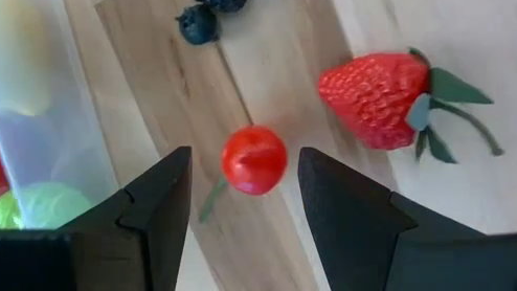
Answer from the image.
Operator: Which appears later when sweeping across the photo from right to left, the strawberry at 382,91 or the small round red fruit at 254,151?
Robot: the small round red fruit
Operator: After applying np.flipud to the image, which would appear lower, the strawberry at 382,91 or the small round red fruit at 254,151?
Robot: the strawberry
Operator: Would a person facing the camera see the small round red fruit at 254,151 to the right of the strawberry at 382,91?
Robot: yes
